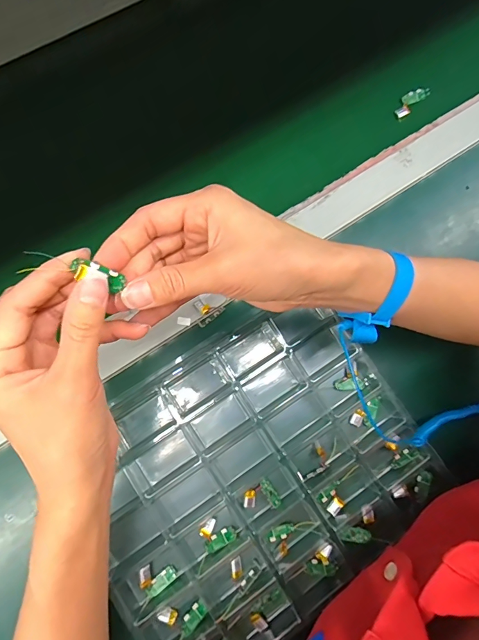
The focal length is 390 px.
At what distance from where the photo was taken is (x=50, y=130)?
1.578ft

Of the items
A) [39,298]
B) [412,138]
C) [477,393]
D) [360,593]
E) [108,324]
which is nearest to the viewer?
[39,298]

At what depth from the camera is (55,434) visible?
193 millimetres

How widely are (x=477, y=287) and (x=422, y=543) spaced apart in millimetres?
190

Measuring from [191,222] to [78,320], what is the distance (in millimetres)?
81

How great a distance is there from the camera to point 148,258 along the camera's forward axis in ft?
0.767

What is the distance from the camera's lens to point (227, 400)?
14.41 inches

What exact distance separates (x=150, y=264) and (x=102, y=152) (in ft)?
1.120

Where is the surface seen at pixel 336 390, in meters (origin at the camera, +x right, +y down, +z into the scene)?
(0.093, 0.067, 0.377)

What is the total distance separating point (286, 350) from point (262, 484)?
12.1 centimetres

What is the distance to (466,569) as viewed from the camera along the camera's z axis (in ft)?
0.675

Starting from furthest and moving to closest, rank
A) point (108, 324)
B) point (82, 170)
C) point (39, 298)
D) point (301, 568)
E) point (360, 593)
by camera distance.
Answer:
point (82, 170), point (301, 568), point (360, 593), point (108, 324), point (39, 298)

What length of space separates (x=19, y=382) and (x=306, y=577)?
29.5 centimetres

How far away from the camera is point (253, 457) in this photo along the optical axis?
363 millimetres

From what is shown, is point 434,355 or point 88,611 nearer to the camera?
point 88,611

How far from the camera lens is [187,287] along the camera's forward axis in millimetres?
214

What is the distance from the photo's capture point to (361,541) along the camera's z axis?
0.344 metres

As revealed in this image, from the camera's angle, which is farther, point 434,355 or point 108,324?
point 434,355

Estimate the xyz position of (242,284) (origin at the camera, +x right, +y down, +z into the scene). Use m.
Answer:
(0.002, -0.020, 0.215)

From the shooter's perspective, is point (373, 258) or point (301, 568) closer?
point (373, 258)

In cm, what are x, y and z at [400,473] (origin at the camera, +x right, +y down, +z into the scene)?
(15.1, 14.5, 37.3)

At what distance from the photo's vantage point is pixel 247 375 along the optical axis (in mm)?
368

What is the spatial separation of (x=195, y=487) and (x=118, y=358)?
0.137 metres
